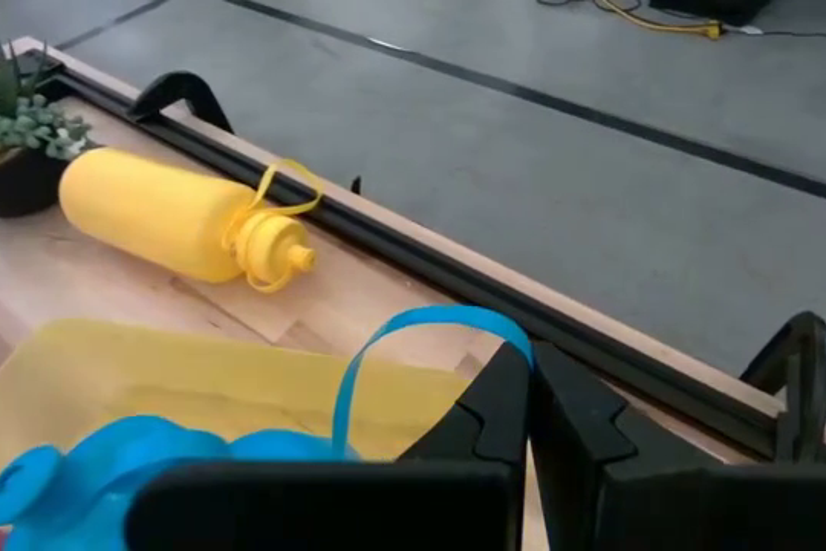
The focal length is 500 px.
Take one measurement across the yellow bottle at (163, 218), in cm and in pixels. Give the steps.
Actual span ≈ 18.1 cm
Edges: (64, 212), (304, 228)
Apparent span = √((304 − 64)² + (228 − 212)²) = 241 px
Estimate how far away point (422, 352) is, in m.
0.337
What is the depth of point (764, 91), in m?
1.970
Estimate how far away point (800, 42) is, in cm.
217.7
